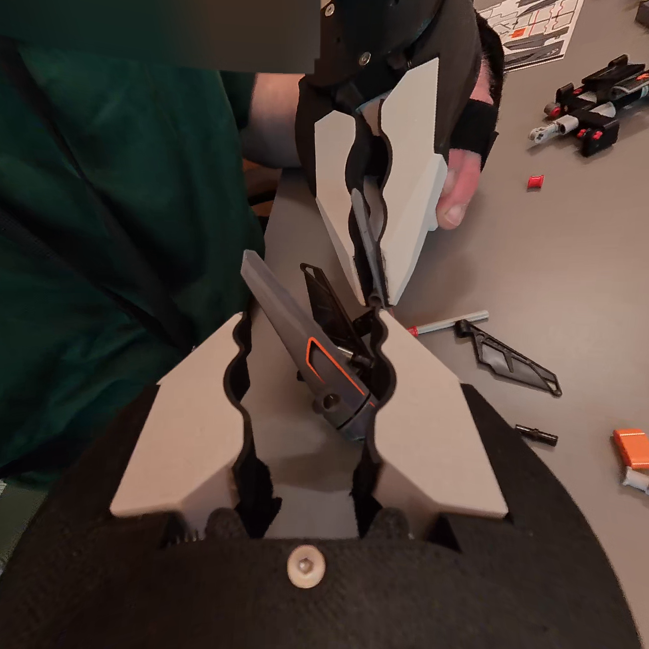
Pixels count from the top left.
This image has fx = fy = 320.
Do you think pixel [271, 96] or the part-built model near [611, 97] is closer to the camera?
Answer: part-built model near [611, 97]
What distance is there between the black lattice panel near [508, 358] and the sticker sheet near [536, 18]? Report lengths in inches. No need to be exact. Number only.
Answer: 15
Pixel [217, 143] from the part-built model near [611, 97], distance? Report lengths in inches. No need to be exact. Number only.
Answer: 11
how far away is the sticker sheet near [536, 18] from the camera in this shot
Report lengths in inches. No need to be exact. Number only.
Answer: 14
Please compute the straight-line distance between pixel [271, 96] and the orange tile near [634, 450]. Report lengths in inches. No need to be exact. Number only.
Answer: 15
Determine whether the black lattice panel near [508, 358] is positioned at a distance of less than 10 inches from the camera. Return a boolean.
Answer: true
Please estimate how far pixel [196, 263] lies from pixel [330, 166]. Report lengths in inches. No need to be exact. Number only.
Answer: 5
